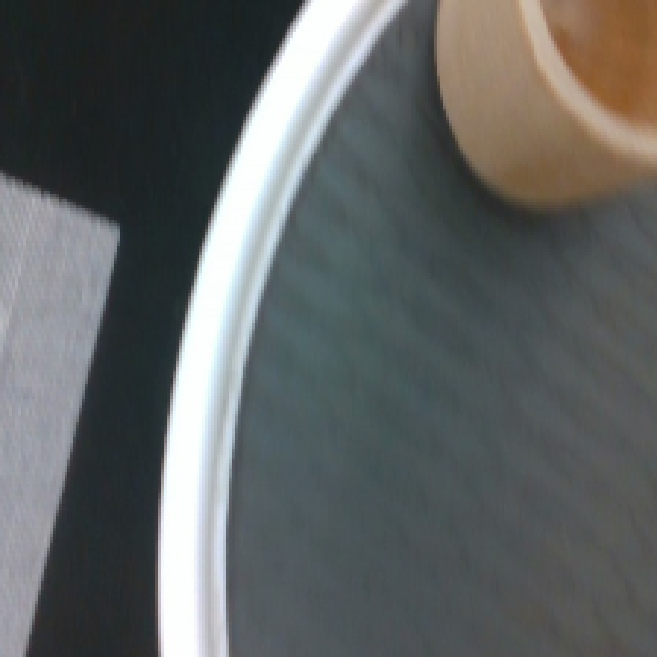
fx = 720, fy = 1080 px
Along the depth axis, the spot at pixel (127,130) lies beyond the spot at pixel (450,291) by 0.170 metres.
